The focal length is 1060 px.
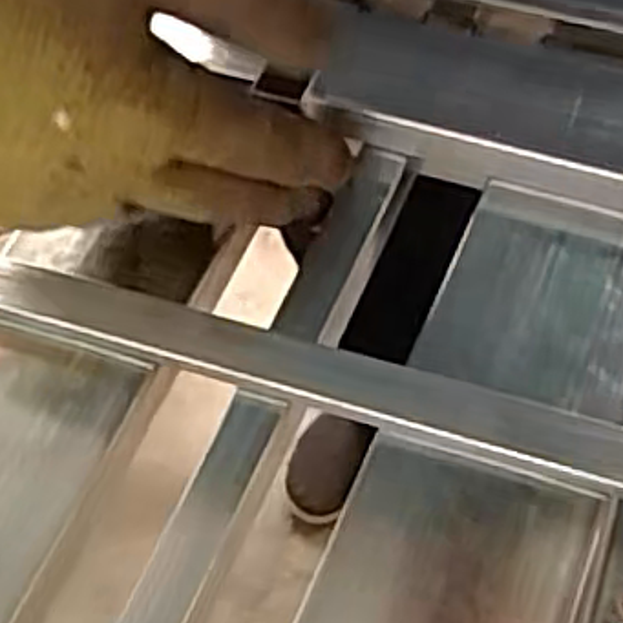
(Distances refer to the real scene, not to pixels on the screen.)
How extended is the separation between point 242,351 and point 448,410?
0.250ft

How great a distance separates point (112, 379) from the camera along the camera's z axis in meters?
0.375

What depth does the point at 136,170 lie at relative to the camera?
1.125ft

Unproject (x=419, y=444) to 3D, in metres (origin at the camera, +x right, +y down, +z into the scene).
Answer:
(0.036, 0.044, 0.348)

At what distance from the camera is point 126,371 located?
1.232 feet

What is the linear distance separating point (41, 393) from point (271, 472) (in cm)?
8.7

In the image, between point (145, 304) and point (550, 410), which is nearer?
point (550, 410)

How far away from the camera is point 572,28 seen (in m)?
0.438

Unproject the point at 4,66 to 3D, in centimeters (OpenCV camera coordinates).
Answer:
(-8.8, -7.1, 32.2)

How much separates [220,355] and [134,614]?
0.093 metres

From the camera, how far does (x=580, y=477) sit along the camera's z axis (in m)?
0.332

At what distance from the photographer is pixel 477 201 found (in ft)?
1.301

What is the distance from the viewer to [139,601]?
0.331 meters

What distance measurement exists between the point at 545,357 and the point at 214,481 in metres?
0.119

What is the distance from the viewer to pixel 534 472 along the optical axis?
1.101 feet

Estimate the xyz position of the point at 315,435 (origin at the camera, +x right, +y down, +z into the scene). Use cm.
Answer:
(0.2, 4.2, 35.5)

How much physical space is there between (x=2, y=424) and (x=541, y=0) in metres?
0.278

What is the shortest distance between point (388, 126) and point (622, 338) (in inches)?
4.99

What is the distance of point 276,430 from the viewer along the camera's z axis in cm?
35.7
